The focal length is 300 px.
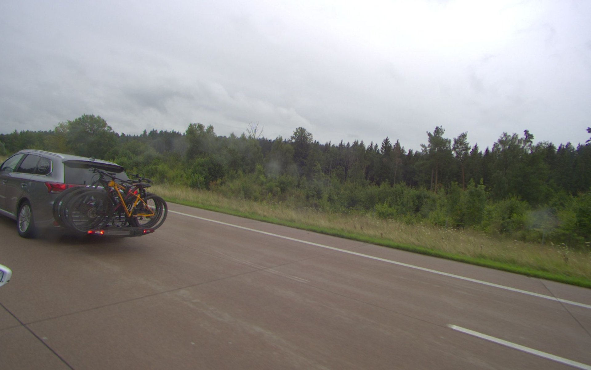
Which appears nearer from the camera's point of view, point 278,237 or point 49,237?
point 49,237

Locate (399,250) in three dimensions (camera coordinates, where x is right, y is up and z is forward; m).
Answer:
(3.65, -1.96, 10.82)

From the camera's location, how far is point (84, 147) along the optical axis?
248 ft

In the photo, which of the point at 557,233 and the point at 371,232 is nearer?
the point at 371,232

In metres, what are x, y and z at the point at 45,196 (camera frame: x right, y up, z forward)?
(-4.32, -0.05, 5.22)

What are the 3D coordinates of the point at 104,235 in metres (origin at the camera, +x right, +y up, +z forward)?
(-2.71, -0.58, 4.29)

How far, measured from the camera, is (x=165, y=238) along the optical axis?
18.1 feet

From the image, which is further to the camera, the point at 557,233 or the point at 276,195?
the point at 276,195

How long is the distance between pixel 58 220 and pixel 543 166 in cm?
7820

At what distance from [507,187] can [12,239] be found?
244 ft

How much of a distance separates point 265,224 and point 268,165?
55185 mm

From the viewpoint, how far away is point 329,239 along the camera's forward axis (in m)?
11.2

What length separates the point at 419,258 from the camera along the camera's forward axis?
9506 millimetres

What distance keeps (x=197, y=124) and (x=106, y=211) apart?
6702 centimetres

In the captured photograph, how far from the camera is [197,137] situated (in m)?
66.0

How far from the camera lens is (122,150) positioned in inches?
2590

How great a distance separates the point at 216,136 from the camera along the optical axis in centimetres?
7384

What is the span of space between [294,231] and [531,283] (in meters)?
7.70

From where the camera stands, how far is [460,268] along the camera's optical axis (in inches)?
341

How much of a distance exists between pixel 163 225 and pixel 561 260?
18.2 meters

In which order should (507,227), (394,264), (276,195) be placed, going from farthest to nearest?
1. (276,195)
2. (507,227)
3. (394,264)

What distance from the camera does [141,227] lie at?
436 cm

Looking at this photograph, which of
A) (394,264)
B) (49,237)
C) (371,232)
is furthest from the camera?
(371,232)
